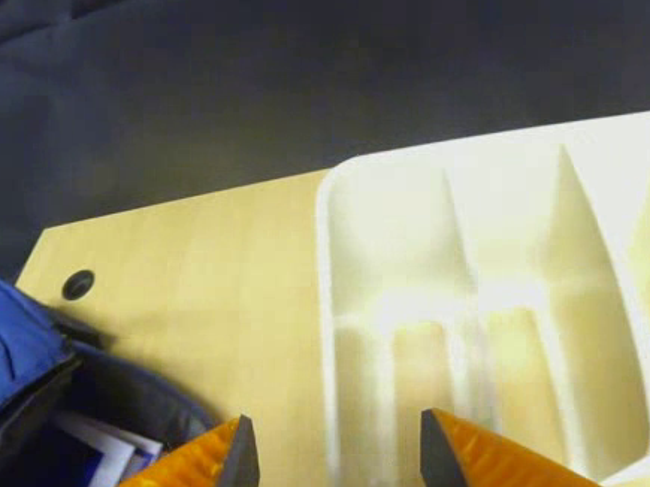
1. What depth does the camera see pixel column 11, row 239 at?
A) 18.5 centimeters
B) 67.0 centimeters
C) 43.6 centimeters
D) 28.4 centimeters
B
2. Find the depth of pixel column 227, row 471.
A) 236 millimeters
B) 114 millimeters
B
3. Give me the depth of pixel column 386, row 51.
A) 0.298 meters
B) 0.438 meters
B
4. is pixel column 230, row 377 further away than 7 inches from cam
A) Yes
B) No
A
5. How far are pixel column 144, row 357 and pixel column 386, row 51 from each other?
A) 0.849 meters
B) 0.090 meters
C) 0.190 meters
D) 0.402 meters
D
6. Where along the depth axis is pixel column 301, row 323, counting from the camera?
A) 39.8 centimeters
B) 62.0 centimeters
A
